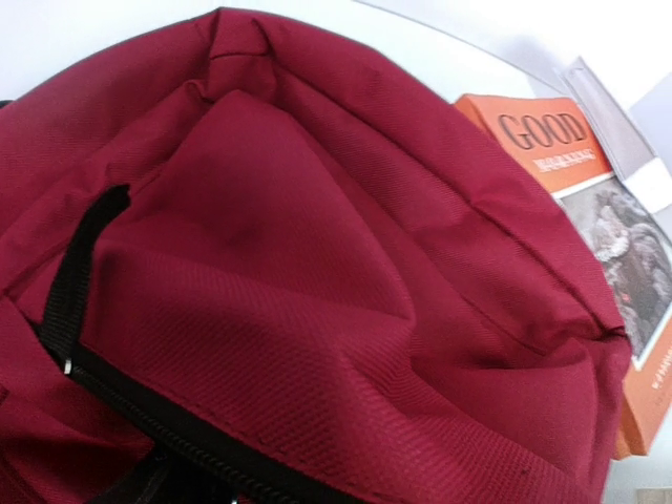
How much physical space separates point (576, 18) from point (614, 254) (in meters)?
0.35

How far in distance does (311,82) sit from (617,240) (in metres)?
0.24

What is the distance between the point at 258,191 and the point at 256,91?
67 millimetres

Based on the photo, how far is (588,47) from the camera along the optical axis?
0.36 meters

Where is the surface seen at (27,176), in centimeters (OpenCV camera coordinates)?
(-12.7, -3.2, 11.4)

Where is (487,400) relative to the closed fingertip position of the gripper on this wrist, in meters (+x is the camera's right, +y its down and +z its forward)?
(0.057, 0.004, 0.025)

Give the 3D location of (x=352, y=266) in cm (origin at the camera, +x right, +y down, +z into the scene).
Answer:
(0.7, 0.4, 10.2)

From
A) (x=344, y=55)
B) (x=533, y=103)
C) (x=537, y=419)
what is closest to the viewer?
(x=537, y=419)

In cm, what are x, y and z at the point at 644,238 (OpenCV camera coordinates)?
(26.9, -1.2, 22.7)

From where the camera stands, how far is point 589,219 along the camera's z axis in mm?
208

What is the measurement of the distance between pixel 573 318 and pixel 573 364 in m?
0.04

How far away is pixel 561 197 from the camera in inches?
8.15

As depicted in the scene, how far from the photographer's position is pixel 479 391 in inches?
4.82

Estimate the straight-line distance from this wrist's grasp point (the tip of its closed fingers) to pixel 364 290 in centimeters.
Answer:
4.2

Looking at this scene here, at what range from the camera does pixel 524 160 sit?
0.689ft

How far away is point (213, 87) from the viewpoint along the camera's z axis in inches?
5.97

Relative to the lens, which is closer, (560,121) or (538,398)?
(538,398)

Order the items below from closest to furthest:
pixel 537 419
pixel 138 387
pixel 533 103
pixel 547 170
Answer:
pixel 138 387 → pixel 537 419 → pixel 547 170 → pixel 533 103

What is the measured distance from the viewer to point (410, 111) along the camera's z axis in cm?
15.4

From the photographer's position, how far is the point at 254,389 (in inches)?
2.41

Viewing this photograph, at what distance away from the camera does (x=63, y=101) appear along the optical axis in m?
0.12

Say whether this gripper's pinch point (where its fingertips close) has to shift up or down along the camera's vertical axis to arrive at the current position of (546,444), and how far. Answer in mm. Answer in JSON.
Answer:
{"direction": "down", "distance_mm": 21}

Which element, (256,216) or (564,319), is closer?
(256,216)

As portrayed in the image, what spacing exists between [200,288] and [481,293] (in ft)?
0.44

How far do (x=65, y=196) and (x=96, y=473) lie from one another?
10.3cm

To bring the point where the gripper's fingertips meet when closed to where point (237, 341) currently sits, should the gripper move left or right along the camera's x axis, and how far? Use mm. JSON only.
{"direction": "left", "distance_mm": 20}

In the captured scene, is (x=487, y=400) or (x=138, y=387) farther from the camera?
(x=487, y=400)
